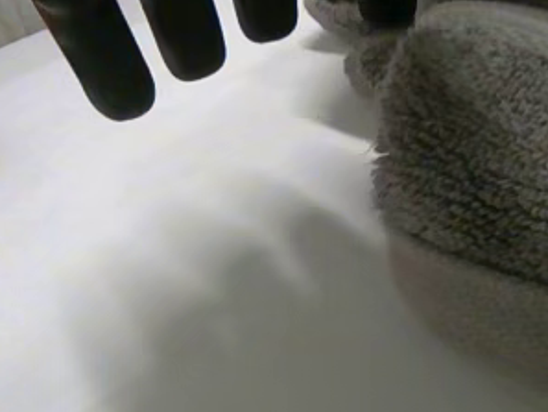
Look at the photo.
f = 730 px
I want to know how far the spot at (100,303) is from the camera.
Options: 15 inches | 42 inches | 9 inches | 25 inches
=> 9 inches
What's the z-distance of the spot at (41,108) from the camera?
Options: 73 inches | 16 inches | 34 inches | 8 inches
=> 16 inches
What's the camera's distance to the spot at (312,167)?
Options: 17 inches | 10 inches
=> 10 inches
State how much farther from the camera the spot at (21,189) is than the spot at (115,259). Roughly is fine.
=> 3 inches.
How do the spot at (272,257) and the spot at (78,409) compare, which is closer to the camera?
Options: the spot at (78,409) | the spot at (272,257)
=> the spot at (78,409)
